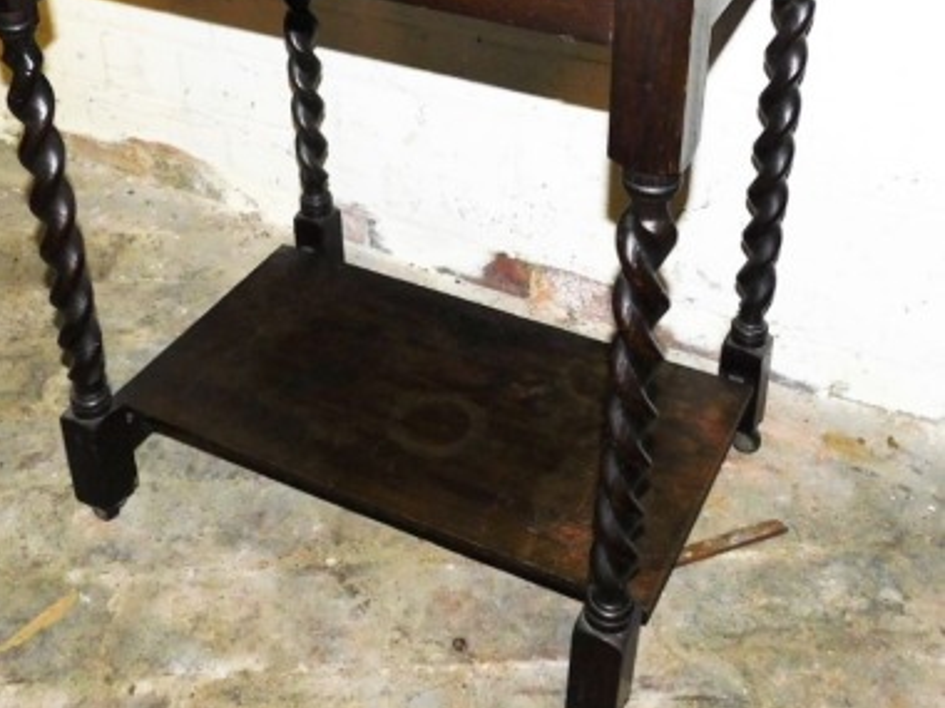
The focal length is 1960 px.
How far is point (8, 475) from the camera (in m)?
2.093
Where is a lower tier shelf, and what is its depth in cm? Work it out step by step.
Position in the image: (431, 413)
Edge pixels: (167, 349), (709, 488)
Apparent span = √((709 − 167)² + (488 − 349)²) = 560 px
Physical span ≈ 57.0 cm
Depth = focal length × physical span ÷ apparent span = 1960 × 57.0 ÷ 560 = 199.5 cm
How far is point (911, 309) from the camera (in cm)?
206.3
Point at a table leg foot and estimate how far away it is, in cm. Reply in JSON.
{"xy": [600, 669], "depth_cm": 172.9}
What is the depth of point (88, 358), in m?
1.945
